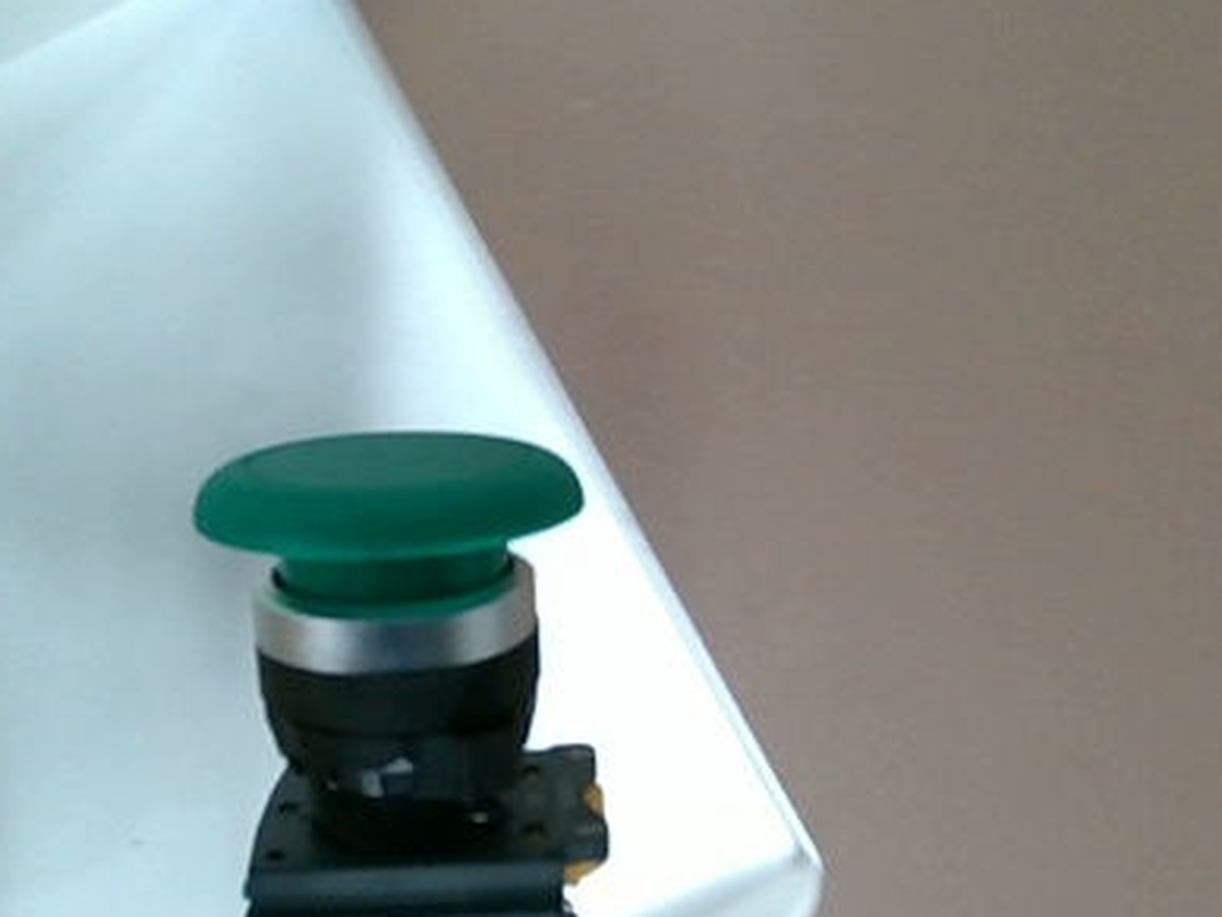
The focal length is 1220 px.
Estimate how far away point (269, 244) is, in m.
0.293
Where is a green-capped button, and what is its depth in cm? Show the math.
Pixel: (382, 521)
Edges: (196, 524), (555, 524)
Span in the image = 555 - 196 = 359 px
True span ≈ 3.6 cm
Distance from the camera = focal length × true span / span in the image = 1220 × 3.6 / 359 = 12.2 cm
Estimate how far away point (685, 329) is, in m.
0.354
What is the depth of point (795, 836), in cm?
29.5
